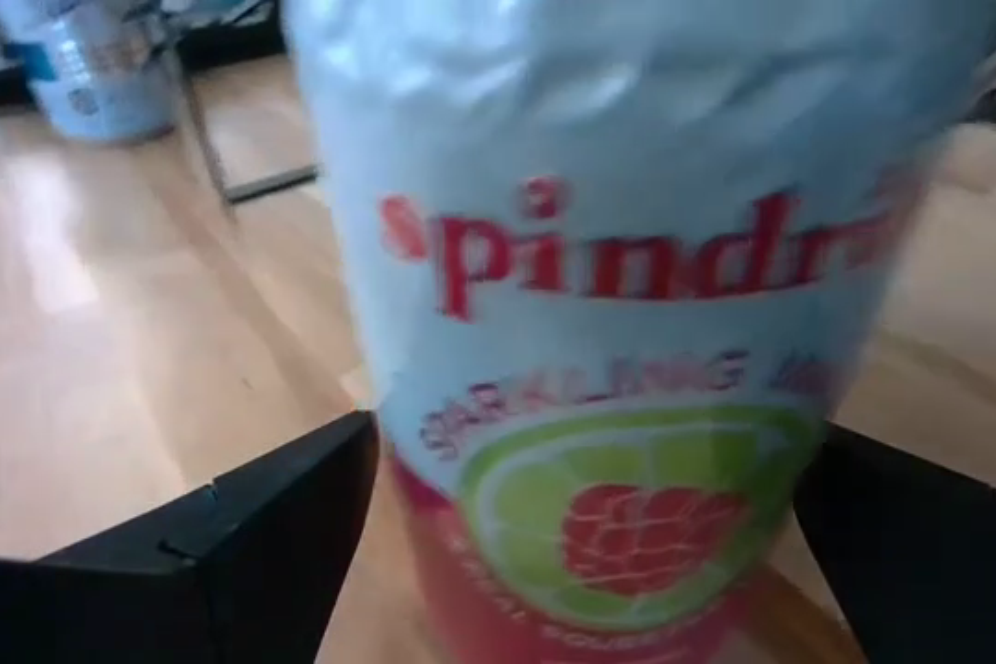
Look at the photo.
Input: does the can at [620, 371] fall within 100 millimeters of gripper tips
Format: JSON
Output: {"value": true}
